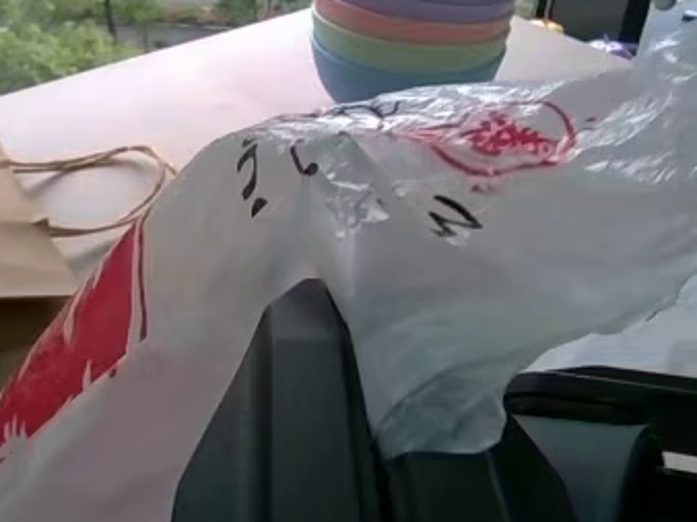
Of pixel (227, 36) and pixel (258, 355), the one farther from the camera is pixel (227, 36).
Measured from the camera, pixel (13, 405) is 148 mm away.
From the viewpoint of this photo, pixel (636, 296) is 93 mm away.
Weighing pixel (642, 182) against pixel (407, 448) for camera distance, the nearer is pixel (407, 448).
